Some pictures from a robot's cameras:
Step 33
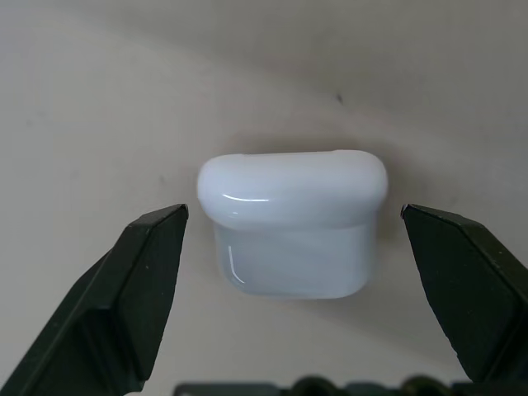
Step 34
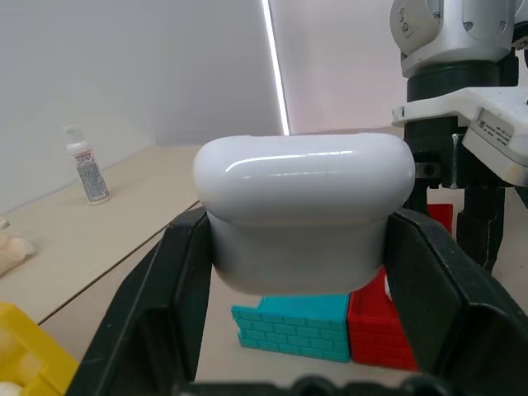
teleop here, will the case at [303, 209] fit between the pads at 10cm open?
yes
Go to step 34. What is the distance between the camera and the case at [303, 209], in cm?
roughly 7.6cm
